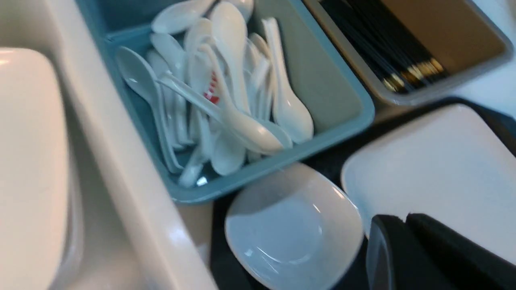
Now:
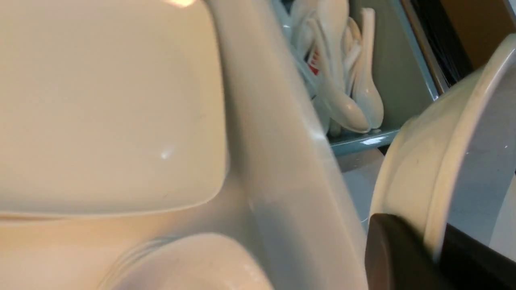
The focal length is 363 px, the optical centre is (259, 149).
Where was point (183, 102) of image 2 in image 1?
[25, 174]
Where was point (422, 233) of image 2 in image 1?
on the gripper
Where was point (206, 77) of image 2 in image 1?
[51, 138]
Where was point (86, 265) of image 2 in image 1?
out of view
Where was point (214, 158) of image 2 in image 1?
[64, 235]
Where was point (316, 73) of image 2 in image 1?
[215, 102]
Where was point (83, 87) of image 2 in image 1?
out of view
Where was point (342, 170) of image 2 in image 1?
[277, 207]
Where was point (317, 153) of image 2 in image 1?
[159, 202]
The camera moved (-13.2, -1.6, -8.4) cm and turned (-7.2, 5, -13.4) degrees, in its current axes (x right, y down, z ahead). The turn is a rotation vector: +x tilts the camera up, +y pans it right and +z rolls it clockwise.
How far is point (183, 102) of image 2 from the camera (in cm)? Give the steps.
In image 1: (25, 174)
Lens distortion: small
With the camera's turn undone = (25, 174) rotated by (7.2, -5, 13.4) degrees = (-19, 66)
Parallax in x = -19 - 183 = -202 px
Pixels from centre = -19 - 259 = -278 px
Depth = (focal length * move right - pixels from centre * move ahead) / parallax = (363 * (-13.2) - (-278) * (-8.4)) / (-202) = (-4791.6 - 2335.2) / (-202) = -7126.8 / (-202) = 35.3 cm
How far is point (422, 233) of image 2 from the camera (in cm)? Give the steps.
In image 1: it moves with the camera, so can't triangulate
Depth by eye ≈ 10.0 cm
